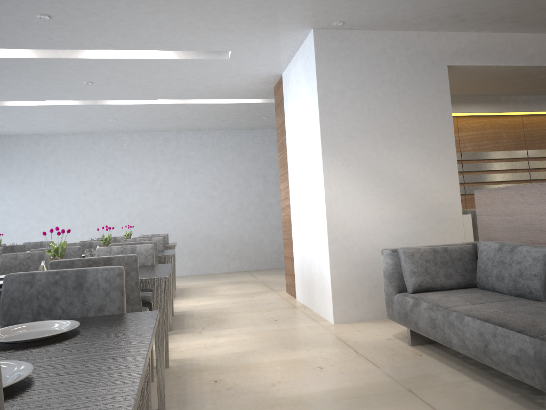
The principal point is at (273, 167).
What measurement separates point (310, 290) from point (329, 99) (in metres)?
1.82

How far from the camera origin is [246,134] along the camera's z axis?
28.0ft

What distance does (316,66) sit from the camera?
4067 millimetres

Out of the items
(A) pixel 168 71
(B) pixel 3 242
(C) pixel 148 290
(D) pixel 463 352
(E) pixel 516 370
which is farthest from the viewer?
(B) pixel 3 242

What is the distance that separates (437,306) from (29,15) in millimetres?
3474

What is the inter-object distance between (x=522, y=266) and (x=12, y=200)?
24.7ft

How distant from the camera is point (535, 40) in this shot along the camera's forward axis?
4524mm

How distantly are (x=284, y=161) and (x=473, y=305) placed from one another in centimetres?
311

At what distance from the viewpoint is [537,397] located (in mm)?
2156

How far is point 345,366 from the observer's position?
2760 mm

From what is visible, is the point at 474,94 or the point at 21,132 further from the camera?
the point at 21,132

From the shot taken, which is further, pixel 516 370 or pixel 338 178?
pixel 338 178

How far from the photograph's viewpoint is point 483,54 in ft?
14.4

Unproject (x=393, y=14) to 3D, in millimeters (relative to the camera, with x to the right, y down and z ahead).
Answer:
(1001, -1269, 3909)

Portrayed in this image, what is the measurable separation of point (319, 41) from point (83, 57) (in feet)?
7.36

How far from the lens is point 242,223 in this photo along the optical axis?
8.32 m

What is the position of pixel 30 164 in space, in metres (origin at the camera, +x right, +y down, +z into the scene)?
(-4.00, -0.06, 7.77)

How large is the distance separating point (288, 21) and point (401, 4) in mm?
915

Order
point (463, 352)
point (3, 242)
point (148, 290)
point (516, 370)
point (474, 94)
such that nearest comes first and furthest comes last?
point (516, 370), point (463, 352), point (148, 290), point (474, 94), point (3, 242)

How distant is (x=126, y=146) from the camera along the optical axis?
8.10m

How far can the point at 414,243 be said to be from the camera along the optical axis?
13.3 feet

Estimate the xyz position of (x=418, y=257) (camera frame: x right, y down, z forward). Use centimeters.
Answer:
(98, 60, 317)

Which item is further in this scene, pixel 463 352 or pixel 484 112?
pixel 484 112
